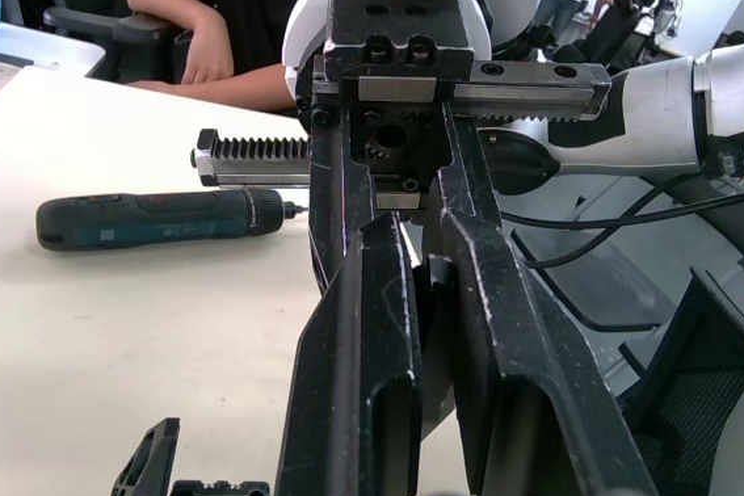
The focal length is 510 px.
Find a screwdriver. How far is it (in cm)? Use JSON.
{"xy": [159, 218], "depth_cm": 36.6}
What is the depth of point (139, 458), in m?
0.14
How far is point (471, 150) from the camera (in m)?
0.12
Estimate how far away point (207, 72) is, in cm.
104.8
